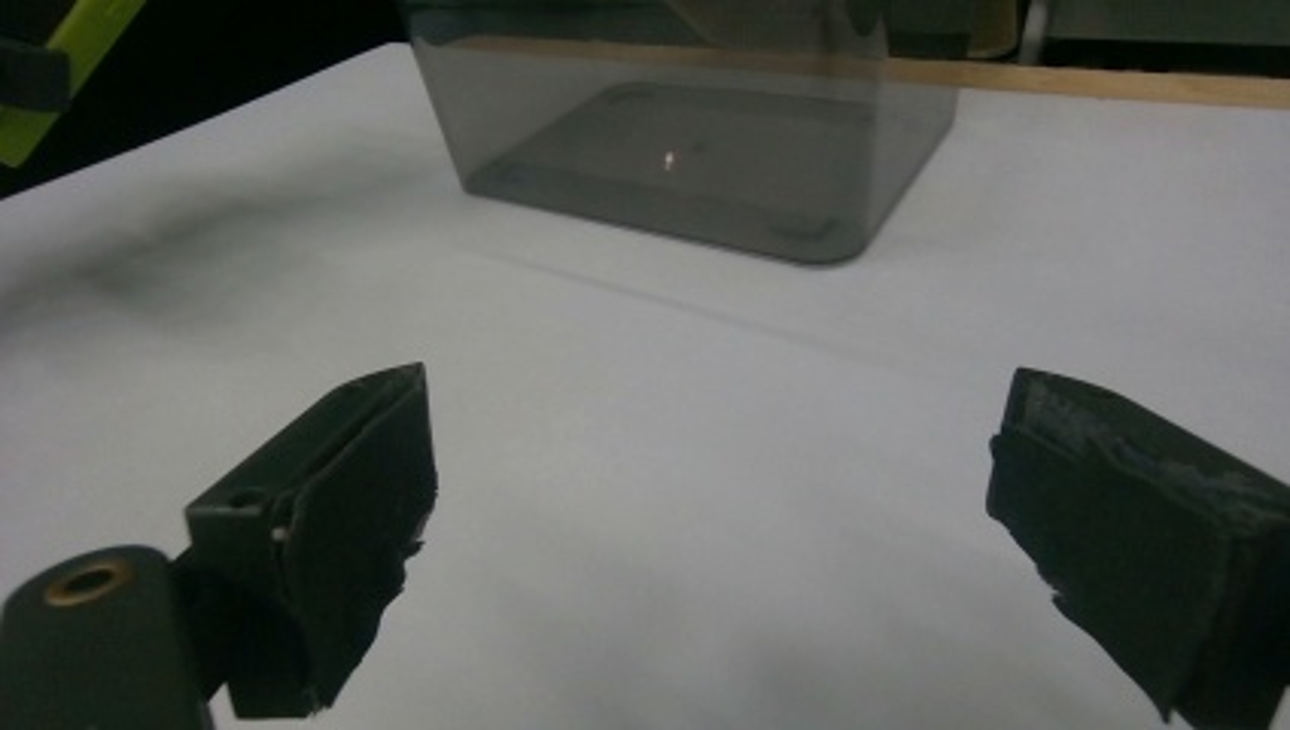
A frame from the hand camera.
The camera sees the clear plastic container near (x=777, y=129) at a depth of 23.1 cm.
